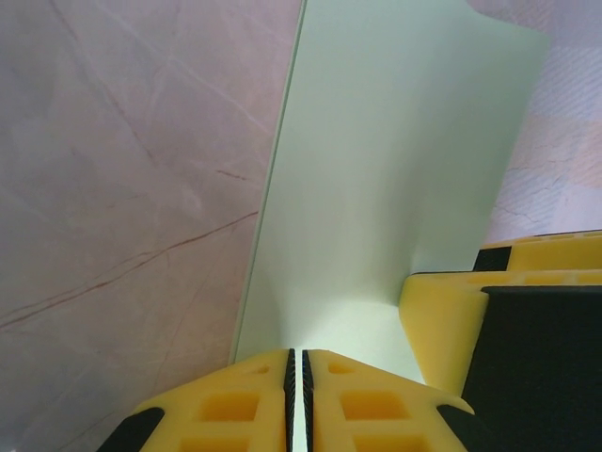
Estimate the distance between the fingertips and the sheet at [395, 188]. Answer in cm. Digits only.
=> 5.5
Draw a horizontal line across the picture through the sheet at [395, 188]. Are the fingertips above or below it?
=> below
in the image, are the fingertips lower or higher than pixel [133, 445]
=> higher
